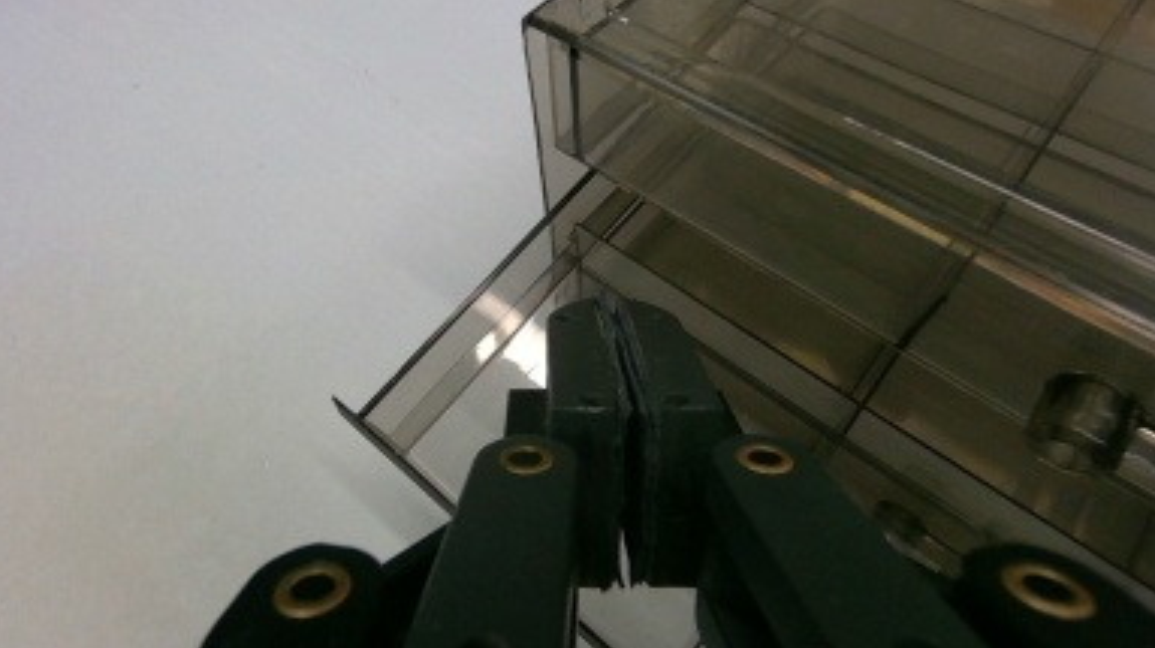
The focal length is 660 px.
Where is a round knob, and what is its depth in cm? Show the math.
Position in the image: (1078, 420)
Endpoints: (1061, 465), (1103, 382)
Size in pixels = sqrt((1103 - 1061)^2 + (465 - 382)^2) = 93 px
True size: about 1.3 cm
Distance from the camera = focal length * true size / size in pixels = 660 * 1.3 / 93 = 9.2 cm
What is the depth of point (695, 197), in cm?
12.2
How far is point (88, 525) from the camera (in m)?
0.18
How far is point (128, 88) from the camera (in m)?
0.28
